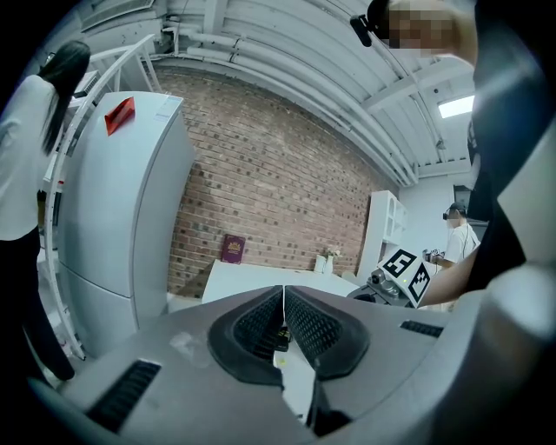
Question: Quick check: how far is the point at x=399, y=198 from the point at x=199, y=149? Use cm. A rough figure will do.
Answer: 359 centimetres.

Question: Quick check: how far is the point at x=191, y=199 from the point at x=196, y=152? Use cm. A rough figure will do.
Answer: 38 centimetres.

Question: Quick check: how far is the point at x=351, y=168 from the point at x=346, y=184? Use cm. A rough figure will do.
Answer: 29 centimetres.

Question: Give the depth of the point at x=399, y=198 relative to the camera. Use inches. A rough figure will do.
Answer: 92 inches.

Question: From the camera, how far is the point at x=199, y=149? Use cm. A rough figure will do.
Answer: 88 centimetres.

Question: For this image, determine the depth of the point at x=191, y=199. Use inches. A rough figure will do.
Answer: 35 inches.

